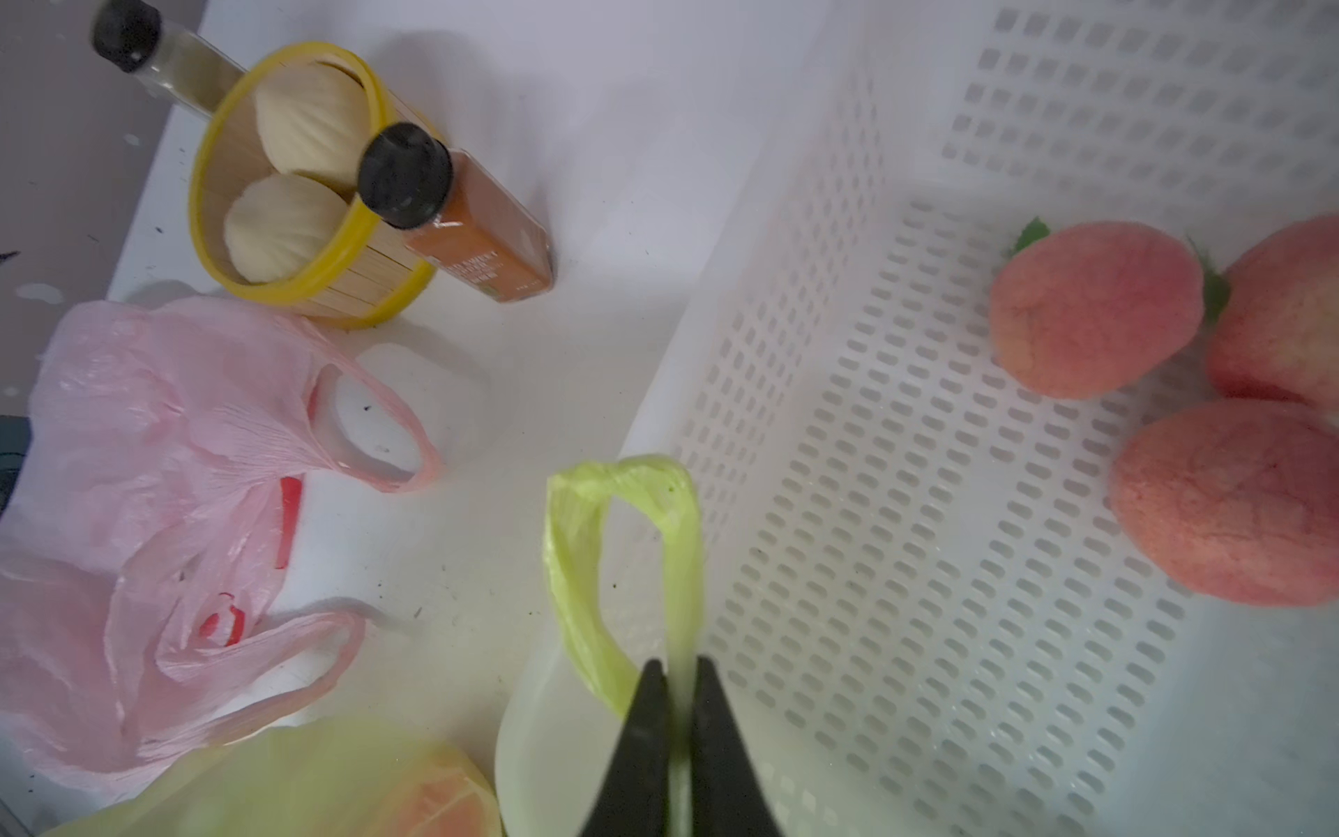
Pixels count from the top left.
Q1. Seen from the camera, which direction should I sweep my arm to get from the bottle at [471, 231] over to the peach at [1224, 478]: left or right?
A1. right

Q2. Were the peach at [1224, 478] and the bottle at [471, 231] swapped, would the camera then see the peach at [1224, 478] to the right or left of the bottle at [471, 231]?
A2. left

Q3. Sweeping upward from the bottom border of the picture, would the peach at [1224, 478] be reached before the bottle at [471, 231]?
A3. yes

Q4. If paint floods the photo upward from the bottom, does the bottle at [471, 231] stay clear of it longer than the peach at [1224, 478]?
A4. yes

